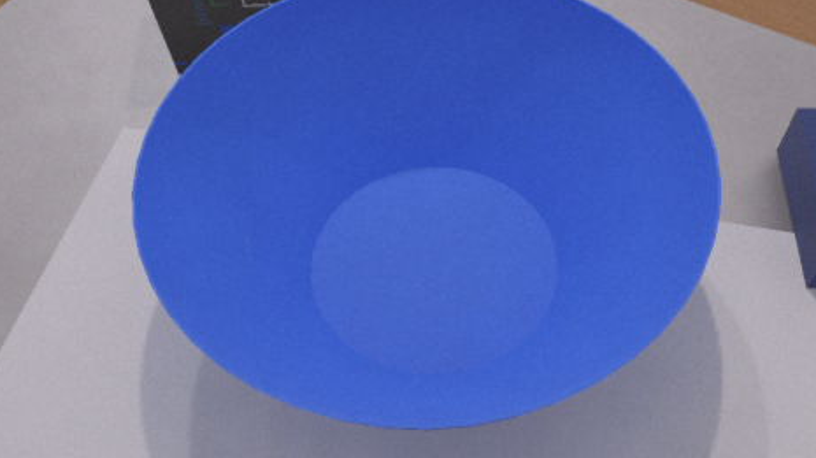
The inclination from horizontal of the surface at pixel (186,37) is 90 degrees.
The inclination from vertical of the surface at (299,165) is 42 degrees.
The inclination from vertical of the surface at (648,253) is 37 degrees.
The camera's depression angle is 54 degrees.
